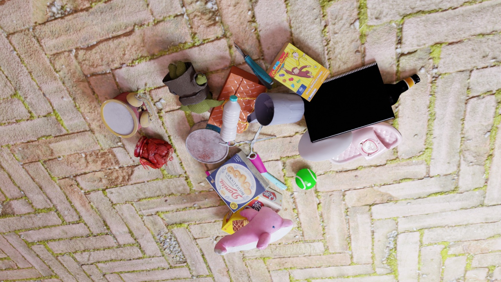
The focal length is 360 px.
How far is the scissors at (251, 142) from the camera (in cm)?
105.0
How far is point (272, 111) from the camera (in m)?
0.903
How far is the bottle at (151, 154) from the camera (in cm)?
109.7
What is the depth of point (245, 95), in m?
0.948
